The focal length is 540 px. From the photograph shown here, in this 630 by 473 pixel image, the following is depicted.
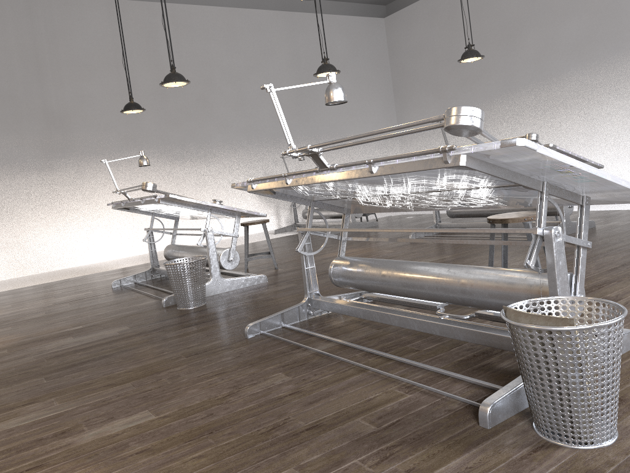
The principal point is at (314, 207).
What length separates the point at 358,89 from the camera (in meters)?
12.1

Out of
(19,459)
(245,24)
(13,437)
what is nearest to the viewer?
(19,459)

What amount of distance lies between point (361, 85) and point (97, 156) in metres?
5.90

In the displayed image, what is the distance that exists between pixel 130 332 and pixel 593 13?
852cm

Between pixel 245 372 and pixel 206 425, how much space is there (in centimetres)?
54

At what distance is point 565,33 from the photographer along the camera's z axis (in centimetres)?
910

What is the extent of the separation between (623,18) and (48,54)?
896 centimetres

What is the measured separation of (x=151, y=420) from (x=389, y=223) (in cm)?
709

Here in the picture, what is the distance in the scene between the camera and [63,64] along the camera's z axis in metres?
8.77

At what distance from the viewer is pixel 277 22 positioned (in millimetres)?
11012

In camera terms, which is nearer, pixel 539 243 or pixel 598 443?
pixel 598 443

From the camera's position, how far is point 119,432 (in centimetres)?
211

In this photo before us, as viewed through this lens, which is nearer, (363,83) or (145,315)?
(145,315)

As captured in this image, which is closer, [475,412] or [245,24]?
[475,412]

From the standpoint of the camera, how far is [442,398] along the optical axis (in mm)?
2027

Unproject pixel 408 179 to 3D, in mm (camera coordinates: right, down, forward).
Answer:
(406, -124, 2372)

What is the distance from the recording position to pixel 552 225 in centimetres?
549

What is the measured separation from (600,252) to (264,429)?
11.2 ft

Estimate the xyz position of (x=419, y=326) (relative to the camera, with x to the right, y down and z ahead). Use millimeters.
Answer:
(505, 568, 2624)

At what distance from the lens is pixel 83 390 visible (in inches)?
105

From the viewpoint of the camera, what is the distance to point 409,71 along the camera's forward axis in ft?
39.9

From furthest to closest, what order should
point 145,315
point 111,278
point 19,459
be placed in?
point 111,278 → point 145,315 → point 19,459

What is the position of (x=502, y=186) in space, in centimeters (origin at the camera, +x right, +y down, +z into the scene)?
(77, -9, 223)
